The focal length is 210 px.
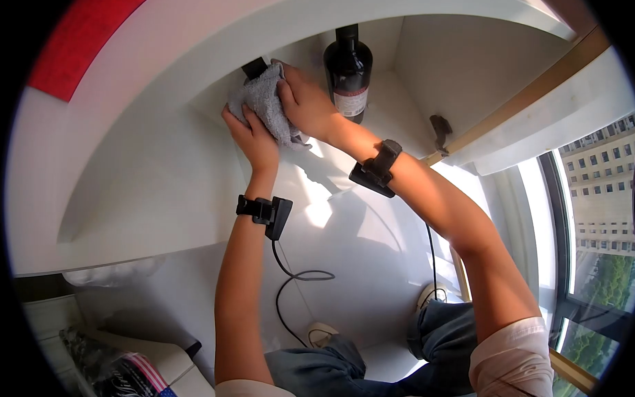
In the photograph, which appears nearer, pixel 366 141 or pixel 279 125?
pixel 366 141

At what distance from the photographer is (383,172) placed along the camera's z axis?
0.23m

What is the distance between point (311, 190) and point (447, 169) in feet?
1.26

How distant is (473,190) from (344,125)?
0.49 meters

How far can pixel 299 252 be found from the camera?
549mm

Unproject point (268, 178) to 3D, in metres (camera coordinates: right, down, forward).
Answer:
(-0.072, -0.029, 0.301)

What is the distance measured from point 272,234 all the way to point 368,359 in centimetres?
54.0

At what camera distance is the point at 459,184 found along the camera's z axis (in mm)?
500

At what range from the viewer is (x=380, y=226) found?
516 millimetres

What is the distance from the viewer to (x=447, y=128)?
358 mm

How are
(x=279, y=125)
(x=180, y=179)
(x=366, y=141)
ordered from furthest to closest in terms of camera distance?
(x=180, y=179) → (x=279, y=125) → (x=366, y=141)

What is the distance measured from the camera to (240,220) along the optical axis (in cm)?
28.1

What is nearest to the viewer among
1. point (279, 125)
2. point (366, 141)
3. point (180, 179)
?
point (366, 141)

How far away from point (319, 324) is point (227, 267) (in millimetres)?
357

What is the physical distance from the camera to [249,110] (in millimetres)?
262

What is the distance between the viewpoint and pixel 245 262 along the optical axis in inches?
10.16

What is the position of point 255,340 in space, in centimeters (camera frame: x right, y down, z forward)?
(-8.0, 17.8, 21.5)

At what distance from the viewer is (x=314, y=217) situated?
544 millimetres

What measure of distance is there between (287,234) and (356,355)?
37.1 centimetres

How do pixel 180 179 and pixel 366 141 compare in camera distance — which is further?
pixel 180 179

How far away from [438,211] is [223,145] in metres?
0.40

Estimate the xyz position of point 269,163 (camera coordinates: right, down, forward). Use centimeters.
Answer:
(-7.0, -5.1, 29.7)
